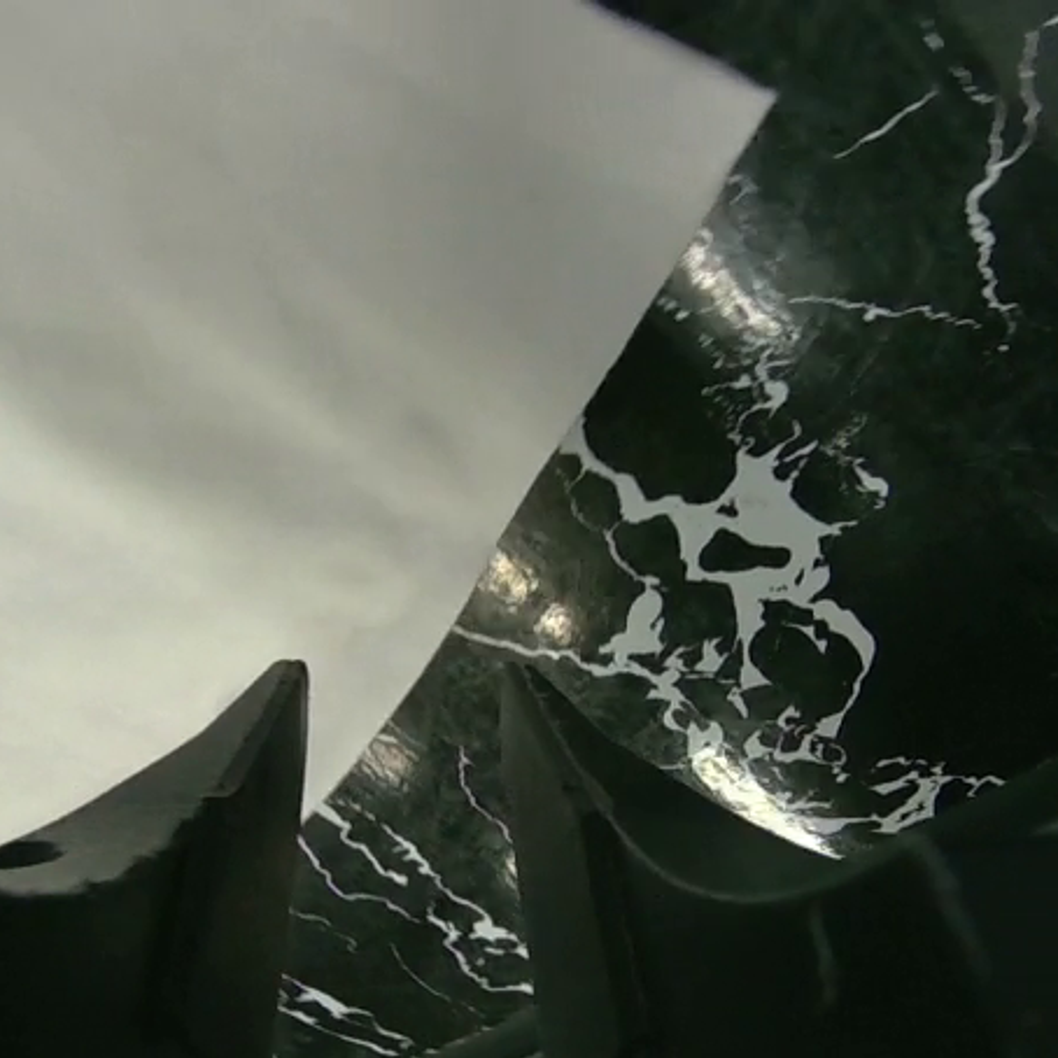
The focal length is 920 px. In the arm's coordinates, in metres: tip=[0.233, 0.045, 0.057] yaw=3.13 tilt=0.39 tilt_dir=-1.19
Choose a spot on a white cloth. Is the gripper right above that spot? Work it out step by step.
White cloth: pixel (127, 350)
Going straight down, the gripper lands at: (439, 548)
Gap right in the picture ≈ -0.061 m
Gap up in the picture ≈ 0.041 m
Picture right, in the arm's axes = (cos(yaw), sin(yaw)) = (cos(3.13), sin(3.13)) = (-1.000, 0.012)
Picture up, in the arm's axes = (-sin(yaw), cos(yaw)) = (-0.012, -1.000)
Move = gap right * picture right + gap up * picture up = -0.061 * (-1.000, 0.012) + 0.041 * (-0.012, -1.000) = (0.061, -0.042) m
Target = tip + move = (0.233, 0.045) + (0.061, -0.042) = (0.294, 0.003) m
Distance to move = sqrt(0.061^2 + (-0.042)^2) = 0.074 m
Lined up (within 0.02 m)? 0.074 >= 0.02, so no
